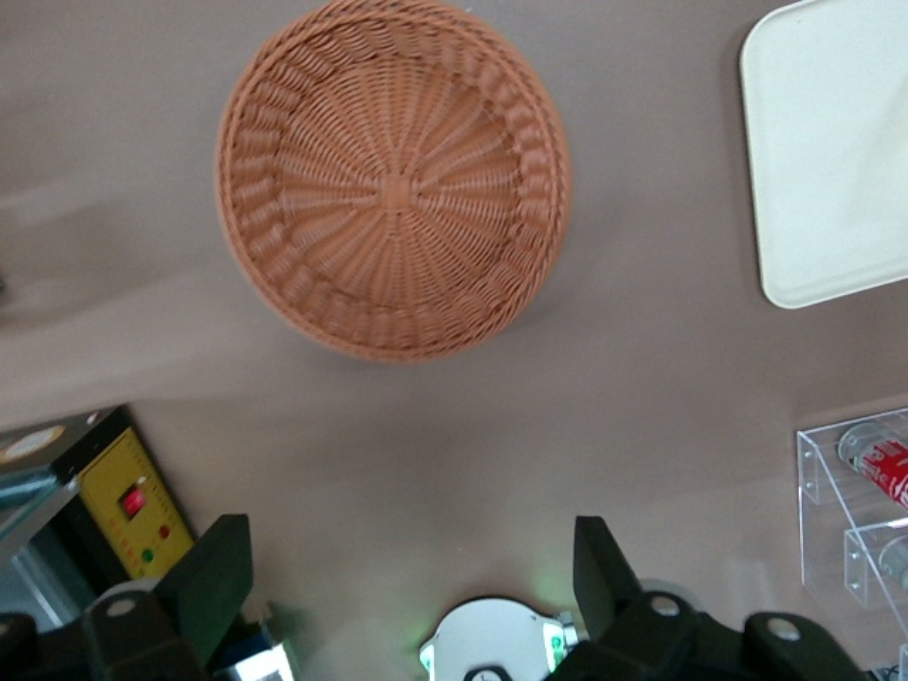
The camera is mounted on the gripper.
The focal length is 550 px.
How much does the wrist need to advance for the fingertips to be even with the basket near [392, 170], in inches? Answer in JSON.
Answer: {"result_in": 13.8}
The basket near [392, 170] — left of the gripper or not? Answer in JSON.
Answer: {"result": true}
